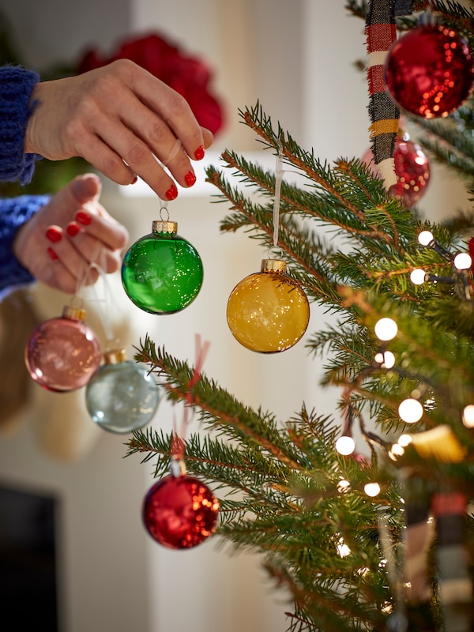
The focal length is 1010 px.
In camera coordinates, the pink glass bauble at pixel (63, 352) has a depth of 84 cm.
Checking the yellow glass bauble at pixel (268, 310) against the light blue glass bauble at pixel (122, 394), the one with less depth is the yellow glass bauble.
Relative to the camera, the white hanging string at pixel (277, 193) sits at a depth of 72 cm.
The distance between the lens and the glittery ornament at pixel (162, 270) is 74 cm.
Seen from the camera, point (184, 519) lies at a depth of 65 cm.
